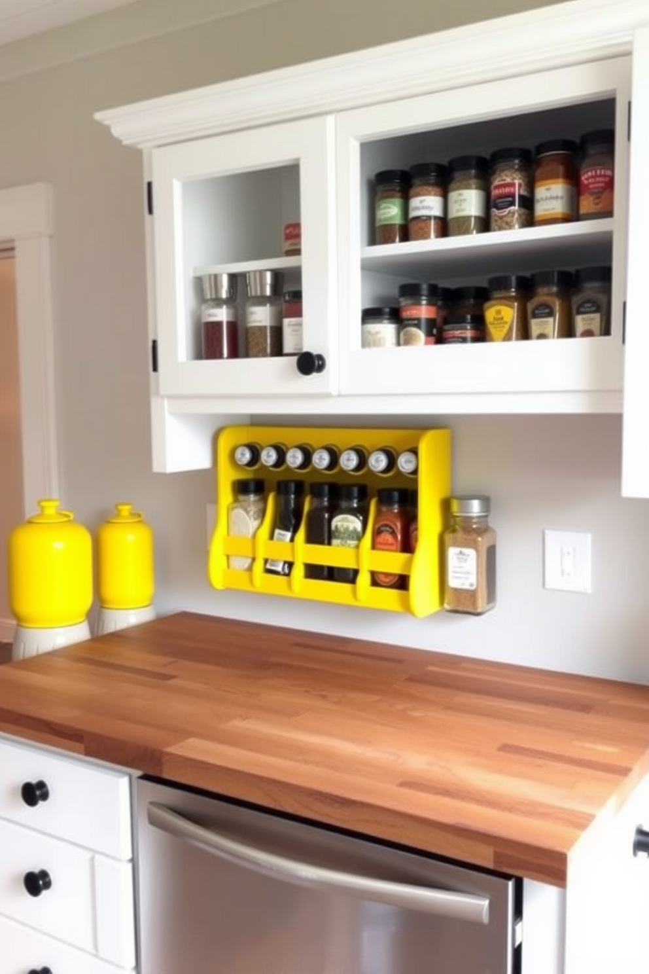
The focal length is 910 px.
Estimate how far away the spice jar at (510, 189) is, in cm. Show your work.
Endpoints: (509, 148), (509, 230)
Actual span: about 12.8 cm
Span in the image = 230 - 148 = 82 px
Distance from the camera = focal length * actual span / span in the image = 910 * 12.8 / 82 = 142.0 cm
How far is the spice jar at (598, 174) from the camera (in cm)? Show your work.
Endpoints: (596, 130), (596, 218)
Actual span: about 12.9 cm
Span in the image = 218 - 130 = 88 px
Distance from the camera = focal length * actual span / span in the image = 910 * 12.9 / 88 = 133.4 cm
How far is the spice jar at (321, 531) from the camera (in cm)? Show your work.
Endpoints: (321, 482), (318, 580)
Actual span: about 19.2 cm
Span in the image = sqrt((321 - 318)^2 + (580 - 482)^2) = 98 px
Distance from the camera = focal length * actual span / span in the image = 910 * 19.2 / 98 = 178.3 cm
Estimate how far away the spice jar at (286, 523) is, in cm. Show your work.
Endpoints: (292, 480), (278, 575)
Actual span: about 19.4 cm
Span in the image = sqrt((292 - 278)^2 + (575 - 480)^2) = 96 px
Distance from the camera = focal length * actual span / span in the image = 910 * 19.4 / 96 = 183.9 cm
